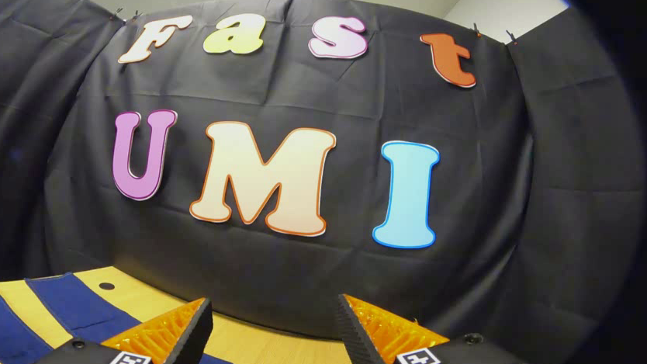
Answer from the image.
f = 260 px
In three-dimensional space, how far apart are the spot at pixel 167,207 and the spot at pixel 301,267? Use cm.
Looks like 41.0 centimetres.

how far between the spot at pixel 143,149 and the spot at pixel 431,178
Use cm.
About 83.3 centimetres apart.

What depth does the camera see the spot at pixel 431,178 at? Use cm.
Its depth is about 60.5 centimetres.

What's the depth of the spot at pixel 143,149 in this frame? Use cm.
I'd estimate 61.0 centimetres.

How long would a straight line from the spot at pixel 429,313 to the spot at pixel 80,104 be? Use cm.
Close to 161.6 centimetres.

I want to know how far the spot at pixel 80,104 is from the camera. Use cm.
65.5 centimetres from the camera.

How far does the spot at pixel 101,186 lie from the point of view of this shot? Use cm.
Estimated at 59.2 centimetres.

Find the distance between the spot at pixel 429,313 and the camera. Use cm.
Close to 57.3 centimetres.

